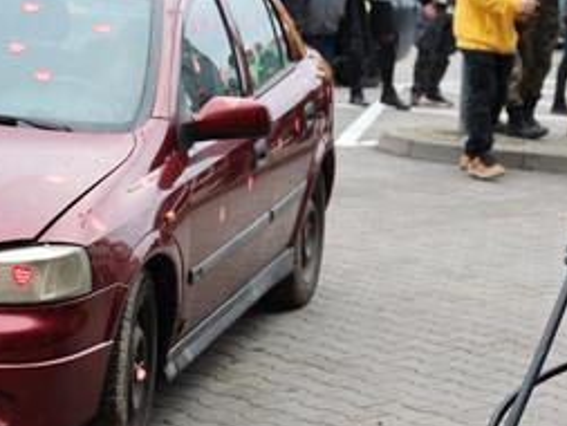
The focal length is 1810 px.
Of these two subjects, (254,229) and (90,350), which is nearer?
(90,350)

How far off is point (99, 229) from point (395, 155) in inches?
344

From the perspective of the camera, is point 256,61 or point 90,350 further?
point 256,61

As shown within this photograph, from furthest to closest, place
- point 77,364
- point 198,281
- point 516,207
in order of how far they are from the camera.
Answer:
point 516,207 > point 198,281 > point 77,364

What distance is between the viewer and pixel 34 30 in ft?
20.9

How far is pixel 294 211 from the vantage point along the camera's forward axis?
7.96 m

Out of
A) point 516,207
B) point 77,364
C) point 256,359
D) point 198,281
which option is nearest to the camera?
point 77,364

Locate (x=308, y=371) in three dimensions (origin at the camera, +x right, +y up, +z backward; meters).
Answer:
(0.10, -0.64, -7.31)

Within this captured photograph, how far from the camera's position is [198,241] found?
6.22m

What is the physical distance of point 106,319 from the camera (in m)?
5.28

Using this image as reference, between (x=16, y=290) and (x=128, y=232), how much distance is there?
531mm

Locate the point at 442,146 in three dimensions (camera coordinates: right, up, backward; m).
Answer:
(1.19, 0.50, -13.67)

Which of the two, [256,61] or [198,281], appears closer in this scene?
[198,281]

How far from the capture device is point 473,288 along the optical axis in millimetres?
9182

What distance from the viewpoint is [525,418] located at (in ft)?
22.2

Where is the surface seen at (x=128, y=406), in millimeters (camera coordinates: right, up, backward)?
(-483, -605, -5623)

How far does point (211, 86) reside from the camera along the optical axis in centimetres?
674

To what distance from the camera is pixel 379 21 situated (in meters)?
17.1

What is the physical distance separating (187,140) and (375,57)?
12184mm

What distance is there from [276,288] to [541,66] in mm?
6514

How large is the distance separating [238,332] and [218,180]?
61.6 inches

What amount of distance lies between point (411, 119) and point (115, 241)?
1090 centimetres

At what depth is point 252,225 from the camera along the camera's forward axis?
7073mm
